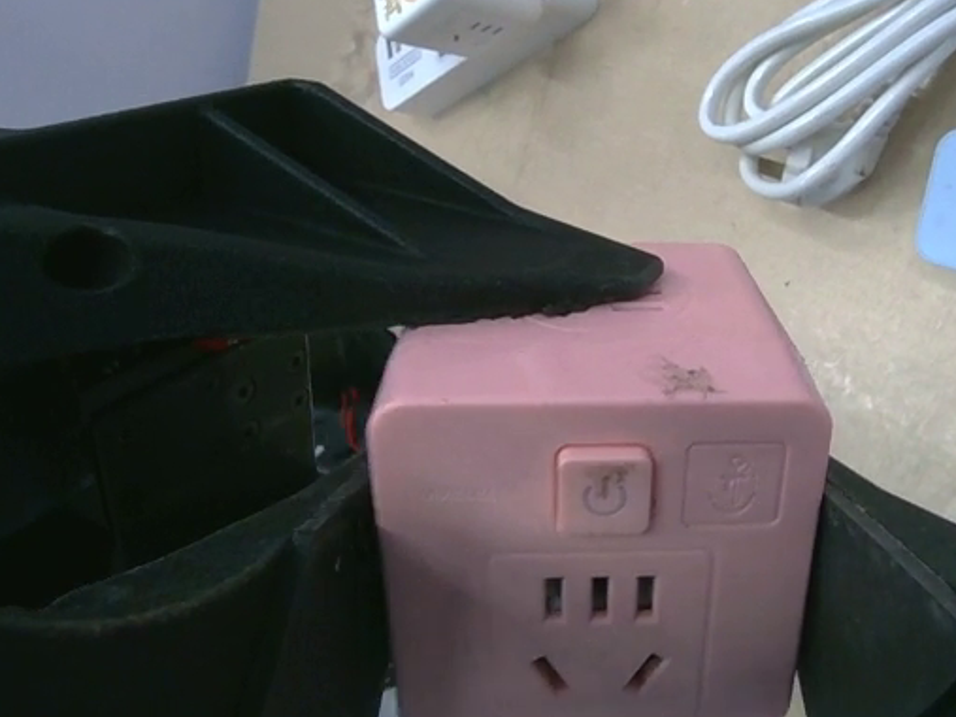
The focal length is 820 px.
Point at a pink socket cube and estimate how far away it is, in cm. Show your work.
Pixel: (598, 523)
Edge pixels: (374, 487), (821, 487)
Size in pixels = 821 - 374 = 447 px
Physical size: about 5.3 cm
Depth = focal length * physical size / size in pixels = 820 * 5.3 / 447 = 9.7 cm
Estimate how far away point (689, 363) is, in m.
0.101
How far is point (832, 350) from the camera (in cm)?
31.9
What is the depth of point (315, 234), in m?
0.128
